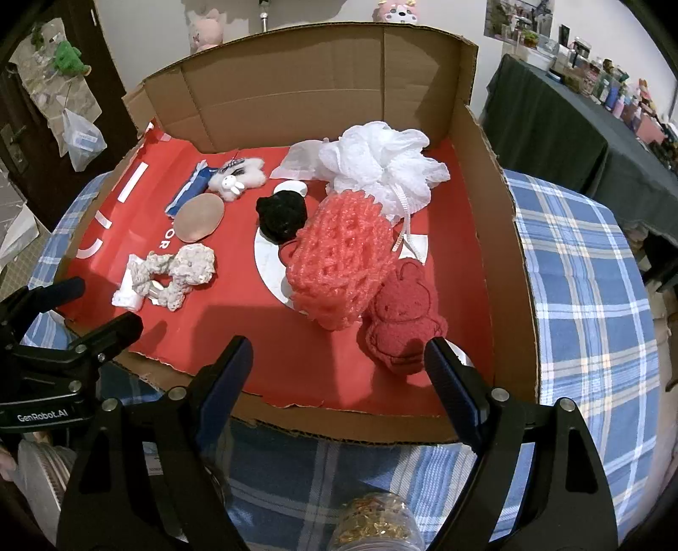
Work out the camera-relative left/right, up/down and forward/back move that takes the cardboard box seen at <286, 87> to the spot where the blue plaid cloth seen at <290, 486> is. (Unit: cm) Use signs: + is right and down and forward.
+2.3, +31.6, -9.5
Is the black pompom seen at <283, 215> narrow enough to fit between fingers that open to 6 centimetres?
yep
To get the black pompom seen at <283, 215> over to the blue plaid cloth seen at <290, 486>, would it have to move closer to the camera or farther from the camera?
closer
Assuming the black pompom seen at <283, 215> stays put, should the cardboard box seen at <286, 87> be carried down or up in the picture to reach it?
down
